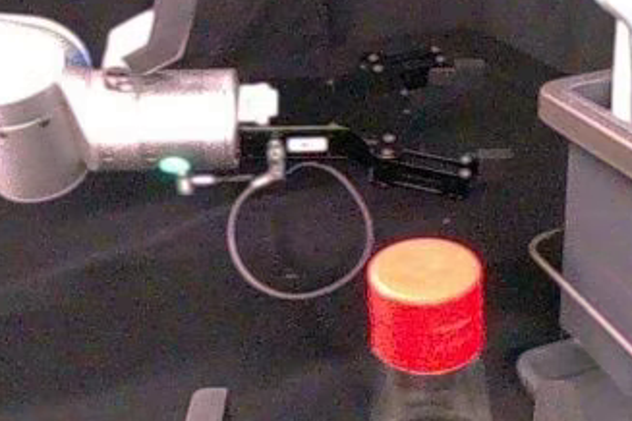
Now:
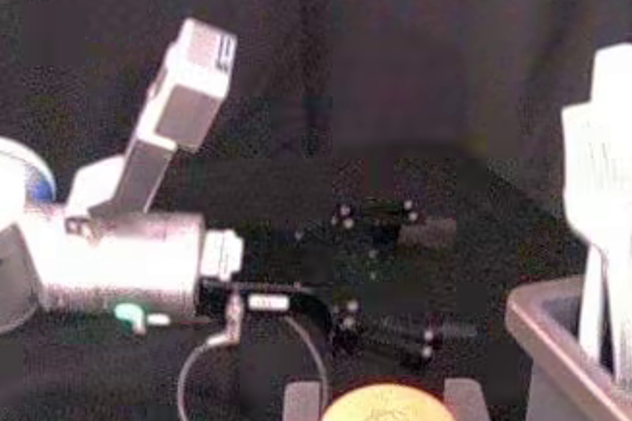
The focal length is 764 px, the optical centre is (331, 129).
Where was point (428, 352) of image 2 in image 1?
[465, 174]
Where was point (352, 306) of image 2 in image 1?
[389, 138]
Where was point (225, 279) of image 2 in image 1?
[263, 123]
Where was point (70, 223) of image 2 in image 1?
[109, 78]
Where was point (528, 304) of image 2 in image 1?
[560, 91]
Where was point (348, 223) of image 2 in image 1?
[378, 68]
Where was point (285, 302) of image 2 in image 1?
[323, 143]
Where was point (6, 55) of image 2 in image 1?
out of view
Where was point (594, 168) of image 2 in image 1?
out of view
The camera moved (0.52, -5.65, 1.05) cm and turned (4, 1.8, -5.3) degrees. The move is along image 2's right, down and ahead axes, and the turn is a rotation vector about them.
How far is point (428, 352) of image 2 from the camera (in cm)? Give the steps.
Match in image 1: (465, 174)
Lens distortion: small
Without the rotation = (465, 174) rotated by (-4, -1.8, 5.3) degrees = (434, 239)
Parallax in y = 239 − 352 = -113 px
Pixels from centre = 239 − 129 = 110 px
Depth = (focal length × move down − pixels from centre × move ahead) / parallax = (764 × (-5.65) − 110 × 1.05) / (-113) = (-4316.6 − 115.5) / (-113) = -4432.1 / (-113) = 39.2 cm
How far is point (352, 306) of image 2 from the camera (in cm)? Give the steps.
Match in image 1: (389, 138)
Lens distortion: small
Without the rotation = (389, 138) rotated by (-4, -1.8, 5.3) degrees = (362, 196)
Parallax in y = 196 − 306 = -110 px
Pixels from centre = 196 − 129 = 67 px
Depth = (focal length × move down − pixels from centre × move ahead) / parallax = (764 × (-5.65) − 67 × 1.05) / (-110) = (-4316.6 − 70.35) / (-110) = -4386.95 / (-110) = 39.9 cm
